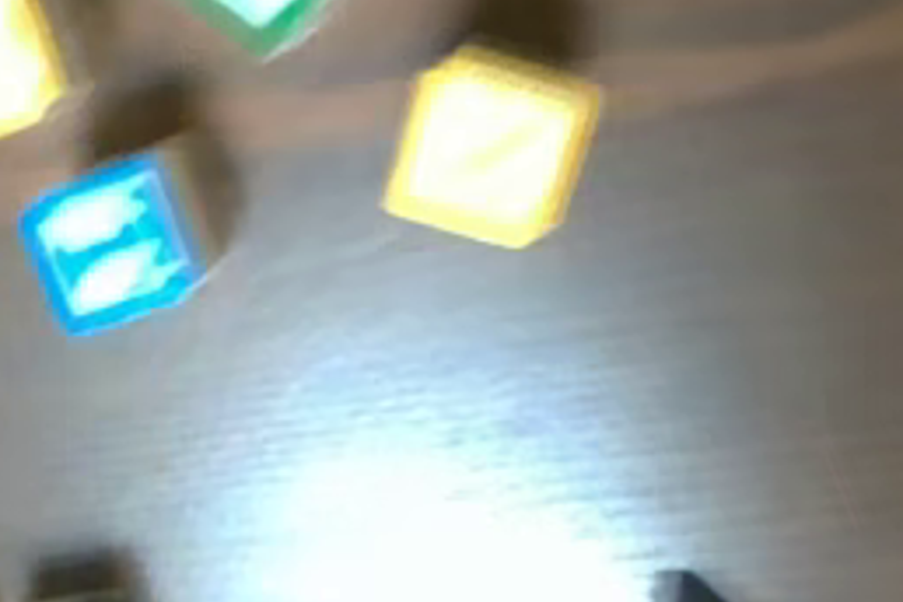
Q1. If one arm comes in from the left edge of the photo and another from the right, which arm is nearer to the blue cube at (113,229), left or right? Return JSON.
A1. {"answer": "left"}

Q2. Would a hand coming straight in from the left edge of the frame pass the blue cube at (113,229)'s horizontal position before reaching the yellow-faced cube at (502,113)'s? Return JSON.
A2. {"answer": "yes"}

